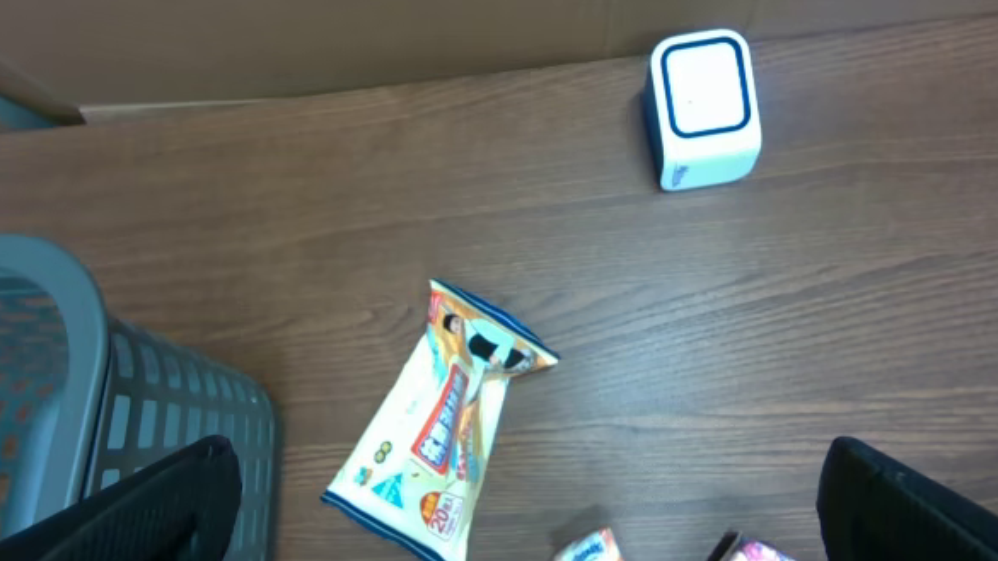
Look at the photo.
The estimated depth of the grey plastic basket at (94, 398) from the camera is 0.248 meters.
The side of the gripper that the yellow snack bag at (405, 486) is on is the left.
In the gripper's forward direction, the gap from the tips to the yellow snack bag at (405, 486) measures 0.265 meters.
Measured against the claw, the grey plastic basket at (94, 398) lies left.
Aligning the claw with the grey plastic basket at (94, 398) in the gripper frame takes 0.192 meters left and 0.088 meters down.
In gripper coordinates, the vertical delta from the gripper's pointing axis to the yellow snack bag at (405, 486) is 0.293 meters down.
